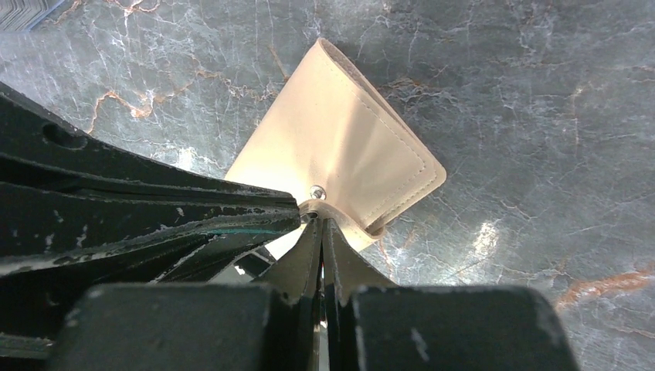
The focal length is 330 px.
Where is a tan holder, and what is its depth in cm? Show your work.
Position in the image: (333, 141)
Edges: (271, 106), (414, 203)
Apparent size = √((414 - 271)² + (203 - 106)²) = 173 px
Physical size ≈ 7.9 cm
Distance from the camera = focal length · physical size / apparent size = 330 · 7.9 / 173 = 15.1 cm
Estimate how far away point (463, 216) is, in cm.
14.6
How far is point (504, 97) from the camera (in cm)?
12.2
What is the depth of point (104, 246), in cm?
7.6
